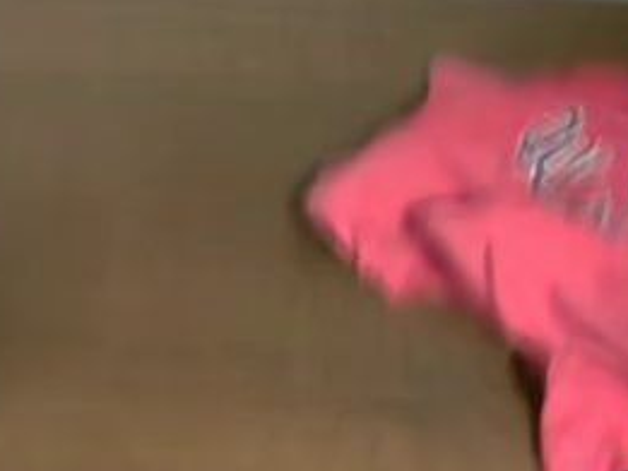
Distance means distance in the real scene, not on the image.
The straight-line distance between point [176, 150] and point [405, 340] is 19.9 centimetres.
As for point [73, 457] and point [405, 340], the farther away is point [405, 340].
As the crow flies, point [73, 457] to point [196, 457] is 6.3 centimetres.
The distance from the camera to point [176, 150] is 52.8 centimetres.
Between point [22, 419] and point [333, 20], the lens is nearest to point [22, 419].
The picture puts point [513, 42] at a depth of 65.7 centimetres.
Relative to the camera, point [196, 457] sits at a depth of 40.0 centimetres.
